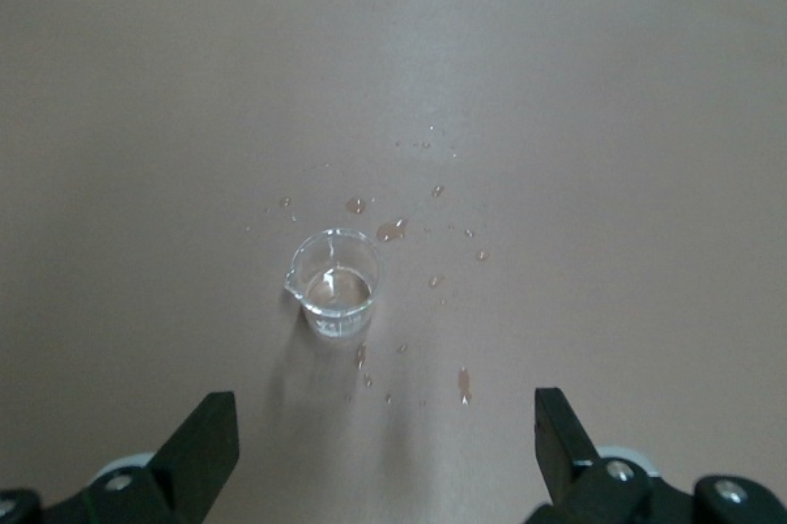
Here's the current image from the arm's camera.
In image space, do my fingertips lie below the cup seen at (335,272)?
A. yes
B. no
A. yes

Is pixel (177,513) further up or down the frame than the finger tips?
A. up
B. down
B. down

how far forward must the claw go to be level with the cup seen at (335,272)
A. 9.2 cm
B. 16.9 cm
B. 16.9 cm

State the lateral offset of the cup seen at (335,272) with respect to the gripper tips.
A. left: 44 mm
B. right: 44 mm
A. left: 44 mm

